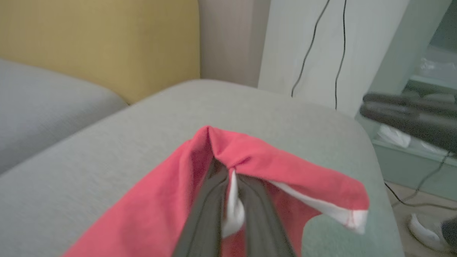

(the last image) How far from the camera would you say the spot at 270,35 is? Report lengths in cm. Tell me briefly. Roughly 74.4 cm from the viewpoint.
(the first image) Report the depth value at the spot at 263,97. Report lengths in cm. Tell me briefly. Its depth is about 42.4 cm.
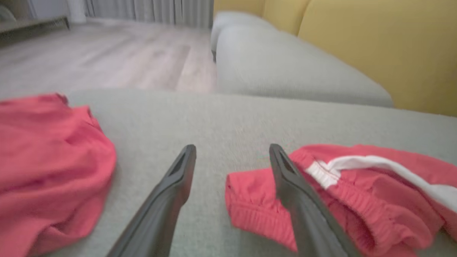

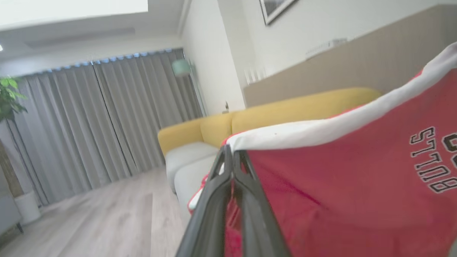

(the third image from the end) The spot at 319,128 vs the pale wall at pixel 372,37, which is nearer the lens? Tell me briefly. Looks like the spot at 319,128.
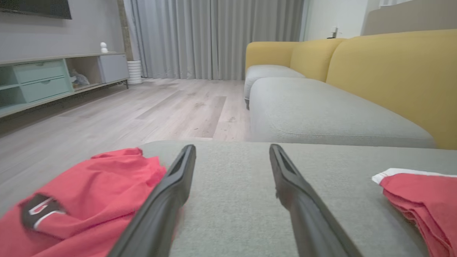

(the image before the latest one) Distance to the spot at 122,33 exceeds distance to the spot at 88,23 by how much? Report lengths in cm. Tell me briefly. 49.8 cm.
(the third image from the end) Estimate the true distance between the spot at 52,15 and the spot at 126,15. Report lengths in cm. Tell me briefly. I'd say 136.1 cm.
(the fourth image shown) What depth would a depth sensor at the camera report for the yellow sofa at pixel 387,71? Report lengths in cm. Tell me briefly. I'd estimate 85.1 cm.
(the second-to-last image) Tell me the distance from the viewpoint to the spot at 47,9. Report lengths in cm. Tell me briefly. Around 195.1 cm.
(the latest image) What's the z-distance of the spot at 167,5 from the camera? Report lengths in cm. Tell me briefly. Maybe 328.7 cm.
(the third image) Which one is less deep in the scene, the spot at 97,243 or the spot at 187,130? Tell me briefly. I'd say the spot at 97,243.
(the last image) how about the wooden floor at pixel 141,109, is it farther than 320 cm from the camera No
